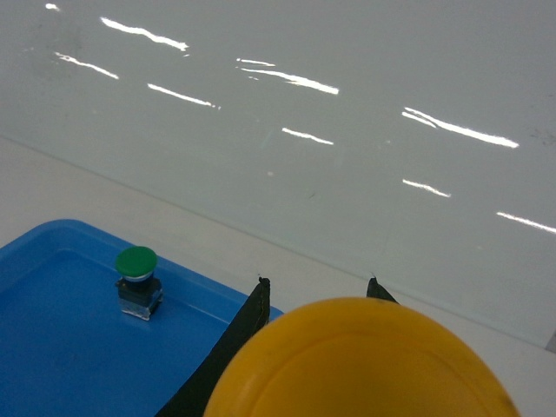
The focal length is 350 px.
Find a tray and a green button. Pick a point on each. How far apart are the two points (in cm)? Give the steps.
Tray: pixel (78, 356), depth ~ 32.2 cm
Green button: pixel (135, 261), depth ~ 32.7 cm
Offset in the image plane ~ 10.3 cm
Depth offset = 32.7 - 32.2 = 0.5 cm
Total distance = sqrt(offset in the image plane**2 + depth offset**2) = sqrt(10.3**2 + 0.5**2) = 10.3 cm
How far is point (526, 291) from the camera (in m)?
0.443
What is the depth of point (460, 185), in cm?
43.4
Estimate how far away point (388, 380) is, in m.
0.060
